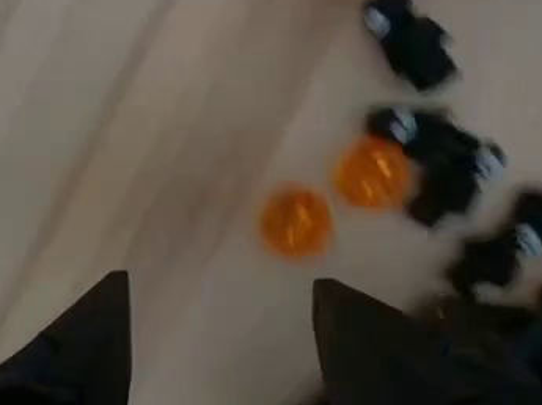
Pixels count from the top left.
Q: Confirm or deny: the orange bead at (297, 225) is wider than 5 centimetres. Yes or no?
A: No.
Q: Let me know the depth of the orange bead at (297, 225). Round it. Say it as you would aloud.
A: Sixteen centimetres.
